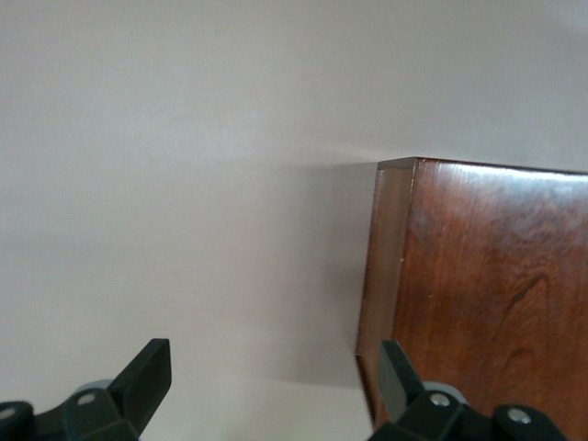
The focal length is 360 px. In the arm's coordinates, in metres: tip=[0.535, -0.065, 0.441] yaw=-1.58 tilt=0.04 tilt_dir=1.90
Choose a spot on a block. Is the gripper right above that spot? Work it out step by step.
Block: at (476, 270)
Spot straight below the gripper: (302, 234)
Offset right in the image ≈ 0.199 m
Offset up in the image ≈ -0.015 m
Image right, in the arm's axes = (cos(yaw), sin(yaw)) = (cos(-1.58), sin(-1.58)) = (-0.009, -1.000)
Image up, in the arm's axes = (-sin(yaw), cos(yaw)) = (1.000, -0.009)
Move = offset right × image right + offset up × image up = 0.199 × (-0.009, -1.000) + (-0.015) × (1.000, -0.009) = (-0.017, -0.199) m
Target = tip + move = (0.535, -0.065) + (-0.017, -0.199) = (0.518, -0.264) m
Distance to move = √((-0.017)² + (-0.199)²) = 0.200 m
Lined up (within 0.02 m)? 0.200 ≥ 0.02, so no
